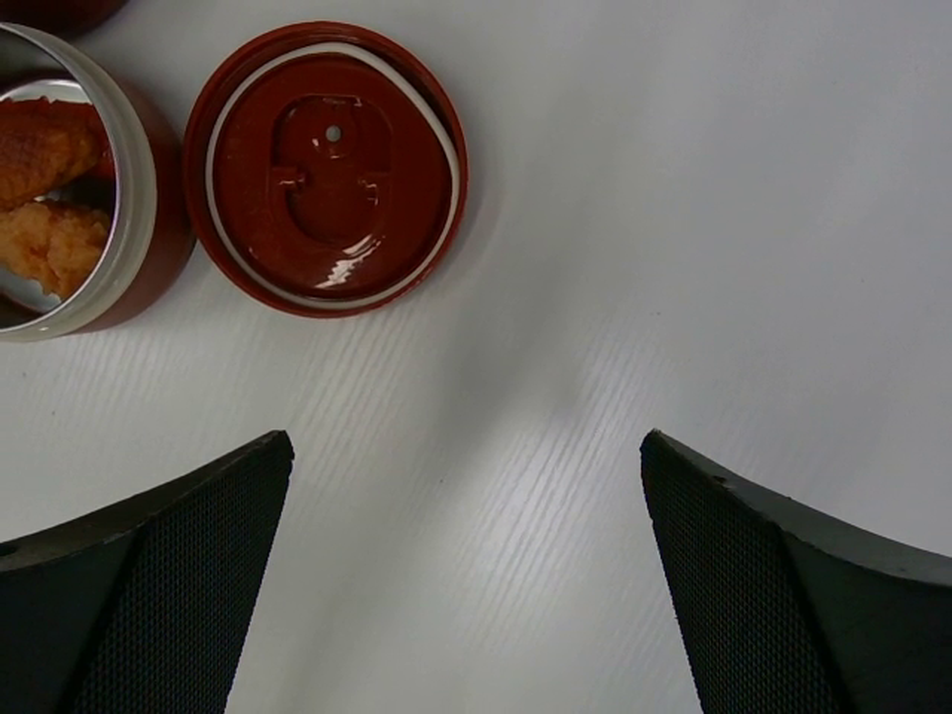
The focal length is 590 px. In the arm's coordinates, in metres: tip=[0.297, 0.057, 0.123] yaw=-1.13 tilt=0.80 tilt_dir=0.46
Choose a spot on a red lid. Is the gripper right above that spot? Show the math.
Red lid: at (325, 149)
Going straight down, the gripper lands at: (470, 389)
Gap right in the image ≈ -0.061 m
Gap up in the image ≈ 0.102 m
Image right, in the arm's axes = (cos(yaw), sin(yaw)) = (cos(-1.13), sin(-1.13)) = (0.427, -0.904)
Image up, in the arm's axes = (-sin(yaw), cos(yaw)) = (0.904, 0.427)
Move = gap right × image right + gap up × image up = -0.061 × (0.427, -0.904) + 0.102 × (0.904, 0.427) = (0.066, 0.099) m
Goal = tip + move = (0.297, 0.057) + (0.066, 0.099) = (0.363, 0.156) m
Length of the move = √(0.066² + 0.099²) = 0.119 m
Lined up (within 0.02 m)? 0.119 ≥ 0.02, so no
